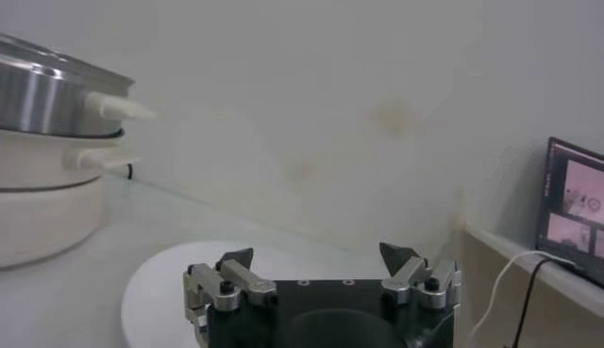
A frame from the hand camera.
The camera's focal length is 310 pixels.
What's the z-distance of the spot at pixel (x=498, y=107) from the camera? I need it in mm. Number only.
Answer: 687
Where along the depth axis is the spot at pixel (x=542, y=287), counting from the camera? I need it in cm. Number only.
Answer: 46.2
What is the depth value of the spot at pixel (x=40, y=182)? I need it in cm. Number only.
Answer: 30.9
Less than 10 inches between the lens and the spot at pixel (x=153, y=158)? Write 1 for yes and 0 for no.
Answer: 0
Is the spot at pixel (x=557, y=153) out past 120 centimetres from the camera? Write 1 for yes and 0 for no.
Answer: 0
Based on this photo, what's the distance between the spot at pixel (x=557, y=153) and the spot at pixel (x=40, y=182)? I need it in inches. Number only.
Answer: 35.8
